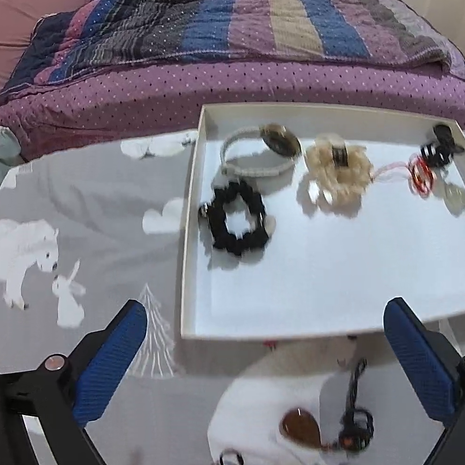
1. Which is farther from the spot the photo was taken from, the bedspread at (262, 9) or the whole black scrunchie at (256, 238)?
The farther one is the bedspread.
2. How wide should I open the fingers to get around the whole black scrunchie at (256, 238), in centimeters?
It measures about 5.4 cm.
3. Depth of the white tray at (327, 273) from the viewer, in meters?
Somewhere near 0.245 m.
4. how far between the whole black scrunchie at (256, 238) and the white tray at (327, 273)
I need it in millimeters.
I get 68 mm.
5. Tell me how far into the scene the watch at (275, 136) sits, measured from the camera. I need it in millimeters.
Depth: 276 mm.
